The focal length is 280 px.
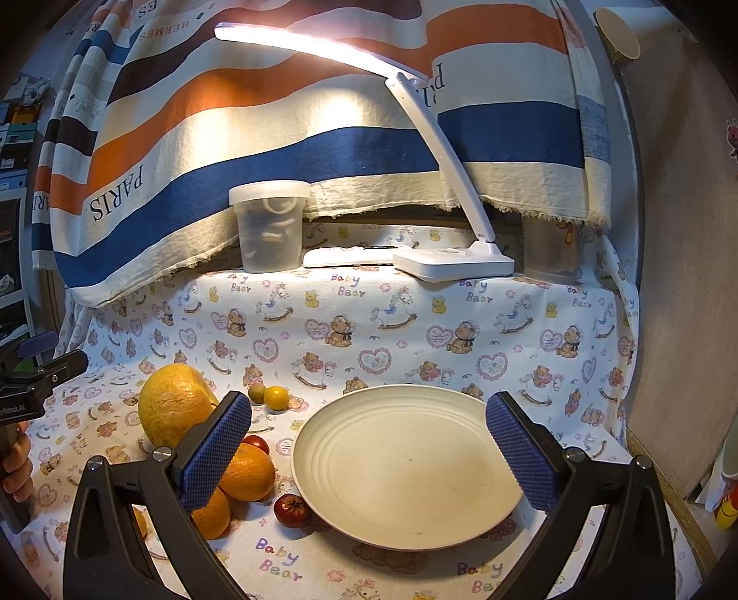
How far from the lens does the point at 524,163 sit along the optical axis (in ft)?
0.70

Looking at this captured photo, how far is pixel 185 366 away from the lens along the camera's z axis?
20.5cm

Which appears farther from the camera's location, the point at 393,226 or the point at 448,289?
the point at 393,226

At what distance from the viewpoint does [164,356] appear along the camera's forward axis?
34.9cm

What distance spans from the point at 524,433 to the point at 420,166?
0.36m

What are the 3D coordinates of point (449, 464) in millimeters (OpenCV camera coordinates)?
(68, 130, 210)

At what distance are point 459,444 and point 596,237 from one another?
30.8cm

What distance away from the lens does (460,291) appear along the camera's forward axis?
0.28 meters

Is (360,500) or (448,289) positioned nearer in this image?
(360,500)

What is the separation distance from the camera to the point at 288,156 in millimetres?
342

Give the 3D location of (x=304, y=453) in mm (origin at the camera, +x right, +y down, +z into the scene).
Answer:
(-54, 117, 210)

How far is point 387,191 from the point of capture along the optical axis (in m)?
0.34

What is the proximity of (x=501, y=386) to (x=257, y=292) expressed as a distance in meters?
0.29

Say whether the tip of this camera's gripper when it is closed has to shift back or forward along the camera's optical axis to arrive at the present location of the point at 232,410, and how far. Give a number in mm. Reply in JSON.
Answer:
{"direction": "back", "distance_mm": 41}

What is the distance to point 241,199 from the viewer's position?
0.927ft

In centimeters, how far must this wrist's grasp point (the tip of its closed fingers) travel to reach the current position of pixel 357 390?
16.5

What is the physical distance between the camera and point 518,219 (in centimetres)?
35.6

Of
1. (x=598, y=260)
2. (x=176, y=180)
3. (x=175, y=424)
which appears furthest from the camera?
(x=598, y=260)

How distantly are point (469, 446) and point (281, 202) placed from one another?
319 mm

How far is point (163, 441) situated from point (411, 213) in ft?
1.37

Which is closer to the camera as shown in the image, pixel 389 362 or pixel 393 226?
pixel 389 362

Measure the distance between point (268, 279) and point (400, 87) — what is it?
9.91 inches

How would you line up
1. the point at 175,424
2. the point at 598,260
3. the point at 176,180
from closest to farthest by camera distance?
the point at 175,424
the point at 176,180
the point at 598,260

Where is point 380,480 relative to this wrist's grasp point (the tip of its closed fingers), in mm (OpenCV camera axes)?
(7, 98, 68)

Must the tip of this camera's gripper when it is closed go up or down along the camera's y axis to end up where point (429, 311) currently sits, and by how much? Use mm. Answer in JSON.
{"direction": "up", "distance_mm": 37}

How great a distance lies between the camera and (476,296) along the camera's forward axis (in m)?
0.27

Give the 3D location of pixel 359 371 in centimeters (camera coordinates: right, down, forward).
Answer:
(-1.1, 6.7, 31.3)
